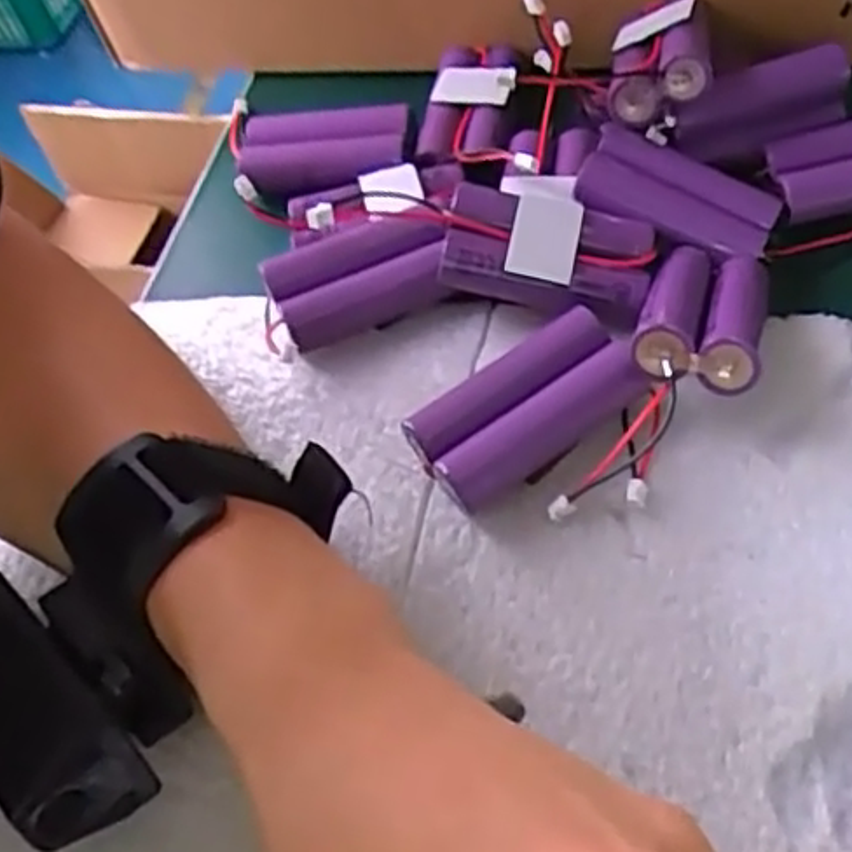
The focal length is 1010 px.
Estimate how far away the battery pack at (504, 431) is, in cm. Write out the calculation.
Endpoints: (432, 472), (628, 338)
True span ≈ 7.0 cm
Apparent span = √((628 - 432)² + (472 - 338)²) = 237 px
Depth = focal length × true span / apparent span = 1010 × 7.0 / 237 = 29.8 cm
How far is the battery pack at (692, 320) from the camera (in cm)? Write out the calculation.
Endpoints: (705, 253), (706, 386)
True span ≈ 4.1 cm
Apparent span = √((706 - 705)² + (386 - 253)²) = 133 px
Depth = focal length × true span / apparent span = 1010 × 4.1 / 133 = 31.1 cm
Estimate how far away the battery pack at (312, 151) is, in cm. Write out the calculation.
Endpoints: (235, 158), (406, 143)
True span ≈ 6.7 cm
Apparent span = √((406 - 235)² + (158 - 143)²) = 172 px
Depth = focal length × true span / apparent span = 1010 × 6.7 / 172 = 39.3 cm
